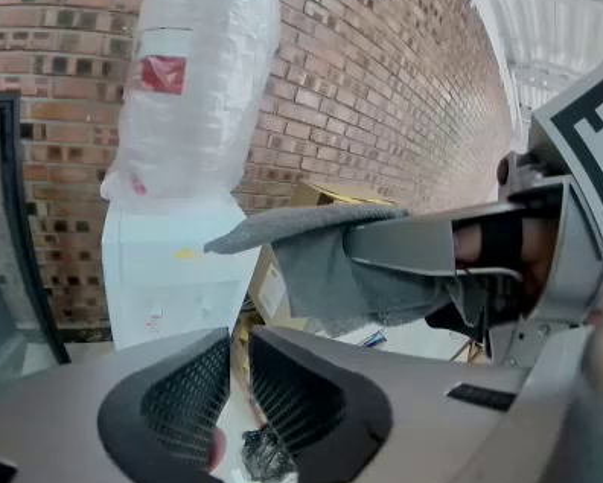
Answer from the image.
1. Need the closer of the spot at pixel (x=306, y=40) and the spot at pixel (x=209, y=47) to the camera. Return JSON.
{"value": "spot at pixel (x=209, y=47)"}
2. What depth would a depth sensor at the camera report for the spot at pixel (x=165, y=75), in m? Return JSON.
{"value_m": 0.237}
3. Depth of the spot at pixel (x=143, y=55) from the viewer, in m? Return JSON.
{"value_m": 0.216}
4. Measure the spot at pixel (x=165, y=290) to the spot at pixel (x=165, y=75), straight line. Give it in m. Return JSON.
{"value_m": 0.344}
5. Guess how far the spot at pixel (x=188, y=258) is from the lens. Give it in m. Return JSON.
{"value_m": 0.346}
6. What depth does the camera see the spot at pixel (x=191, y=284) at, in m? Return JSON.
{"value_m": 0.353}
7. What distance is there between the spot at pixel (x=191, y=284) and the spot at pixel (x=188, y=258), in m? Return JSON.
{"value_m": 0.045}
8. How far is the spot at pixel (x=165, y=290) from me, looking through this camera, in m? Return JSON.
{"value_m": 0.337}
